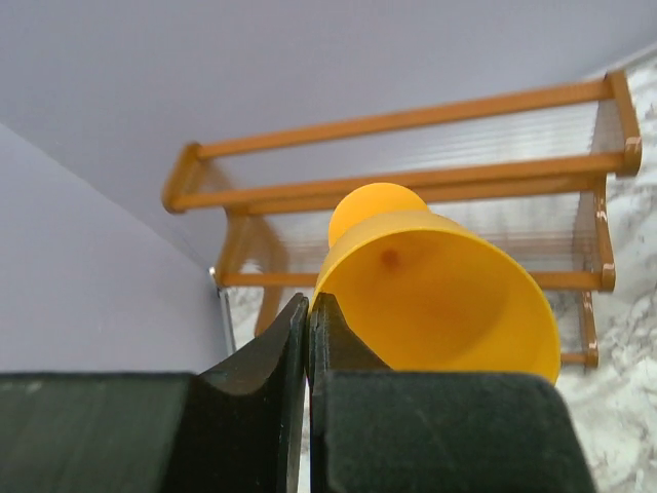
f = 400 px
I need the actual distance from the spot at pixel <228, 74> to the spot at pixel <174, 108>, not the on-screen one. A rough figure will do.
about 95 mm
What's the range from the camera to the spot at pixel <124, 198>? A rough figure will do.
about 674 mm
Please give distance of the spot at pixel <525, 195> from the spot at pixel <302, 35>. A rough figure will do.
about 366 mm
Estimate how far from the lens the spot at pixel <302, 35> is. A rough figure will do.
about 554 mm
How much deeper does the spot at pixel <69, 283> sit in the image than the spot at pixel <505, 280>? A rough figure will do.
about 350 mm
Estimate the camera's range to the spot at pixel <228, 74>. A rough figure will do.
about 567 mm
